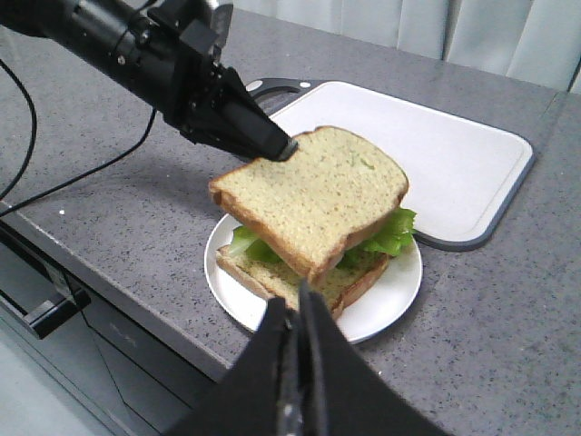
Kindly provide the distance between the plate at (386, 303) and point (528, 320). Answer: 11.2 cm
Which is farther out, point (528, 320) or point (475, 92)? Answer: The farther one is point (475, 92).
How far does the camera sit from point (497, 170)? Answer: Its depth is about 49.9 cm.
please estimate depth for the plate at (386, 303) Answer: Maybe 35.7 cm.
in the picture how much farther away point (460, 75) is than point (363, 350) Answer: Just about 37.3 cm.
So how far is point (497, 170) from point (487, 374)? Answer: Looks like 25.7 cm.
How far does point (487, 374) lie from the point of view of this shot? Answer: Maybe 32.0 cm.
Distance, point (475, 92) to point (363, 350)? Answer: Somewhere around 48.4 cm.
